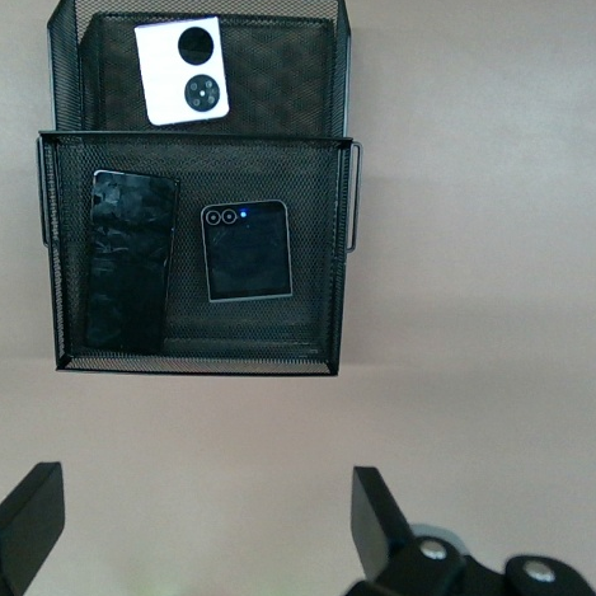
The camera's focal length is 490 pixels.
Relative to my fingertips, how far to the side is the rack @ (196, 184) (inches)?
Answer:
Close to 1.1 inches left.
From the camera, how far is the rack @ (196, 184) (inches)?
Answer:
The rack @ (196, 184) sits about 16.3 inches away.
how far up or down should you move the gripper, in its own frame, to line up on the rack @ (196, 184) (inches)?
Answer:
Roughly 5.0 inches up.
